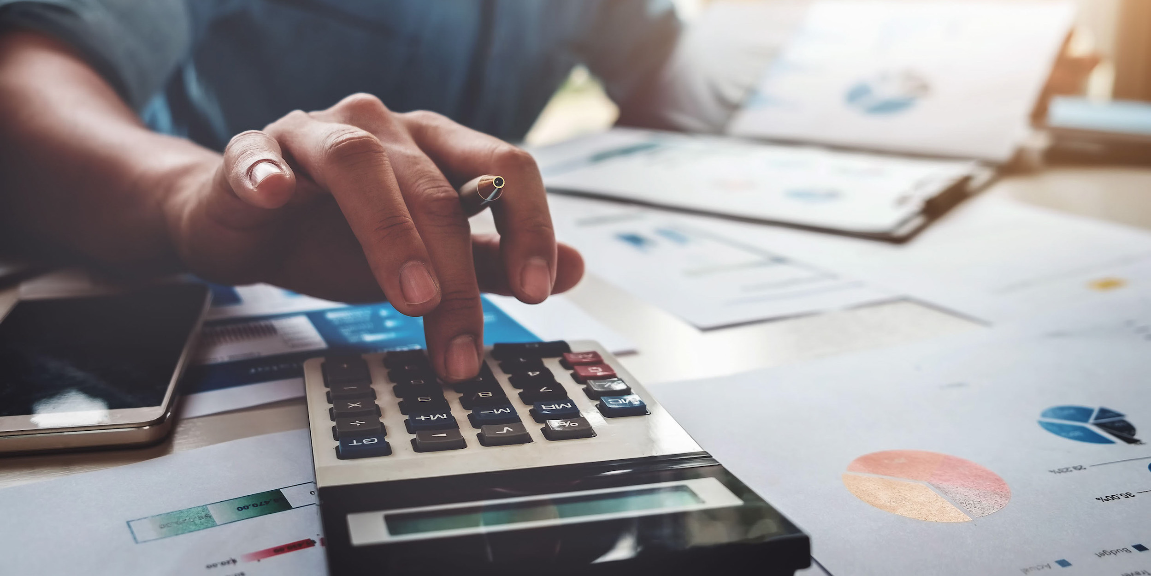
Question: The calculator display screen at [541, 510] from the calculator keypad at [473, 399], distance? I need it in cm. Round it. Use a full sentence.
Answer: Going straight from the calculator display screen at [541, 510] to the calculator keypad at [473, 399] covers 7 centimeters.

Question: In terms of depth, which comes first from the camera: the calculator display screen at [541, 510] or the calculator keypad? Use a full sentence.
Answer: Of the calculator display screen at [541, 510] and the calculator keypad, the one in front from the camera's view is the calculator display screen.

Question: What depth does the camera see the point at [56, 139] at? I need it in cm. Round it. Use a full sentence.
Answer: The distance from the camera to the point at [56, 139] comes out to 53 centimeters.

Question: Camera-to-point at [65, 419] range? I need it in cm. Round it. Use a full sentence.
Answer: The z-distance from the camera to the point at [65, 419] is 35 centimeters.

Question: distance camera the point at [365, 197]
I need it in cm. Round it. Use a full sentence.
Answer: In this image, the depth of the point at [365, 197] is roughly 39 centimeters.

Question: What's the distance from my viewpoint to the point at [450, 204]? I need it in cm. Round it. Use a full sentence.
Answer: In camera coordinates, the point at [450, 204] has a depth of 41 centimeters.

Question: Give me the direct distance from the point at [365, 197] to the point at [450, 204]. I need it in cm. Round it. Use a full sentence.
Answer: The segment joining the point at [365, 197] and the point at [450, 204] has a length of 3 centimeters.

